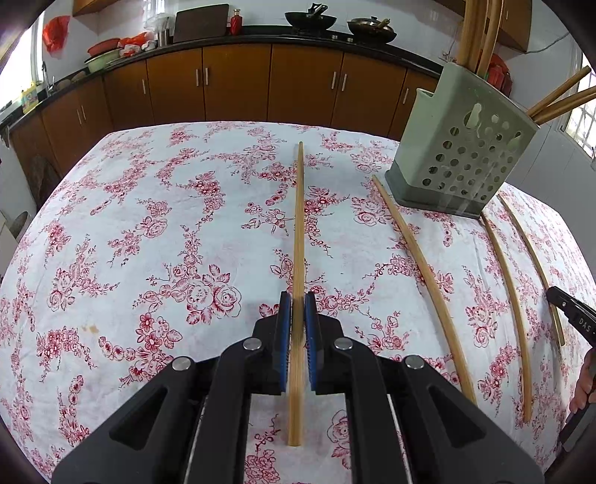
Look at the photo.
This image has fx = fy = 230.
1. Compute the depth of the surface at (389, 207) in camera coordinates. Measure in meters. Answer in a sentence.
Looking through the camera, the surface at (389, 207) is about 0.196 meters away.
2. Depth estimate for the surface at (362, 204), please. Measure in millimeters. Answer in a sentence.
Measured from the camera, the surface at (362, 204) is 195 millimeters away.
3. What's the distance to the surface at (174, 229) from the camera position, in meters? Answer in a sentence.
The range from the camera to the surface at (174, 229) is 0.154 meters.
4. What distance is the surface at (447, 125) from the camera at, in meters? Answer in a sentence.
The distance between the lens and the surface at (447, 125) is 0.134 meters.
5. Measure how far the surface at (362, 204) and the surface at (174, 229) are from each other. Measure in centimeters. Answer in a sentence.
The direct distance between the surface at (362, 204) and the surface at (174, 229) works out to 15.5 centimeters.
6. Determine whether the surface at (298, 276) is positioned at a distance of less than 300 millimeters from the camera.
Yes.
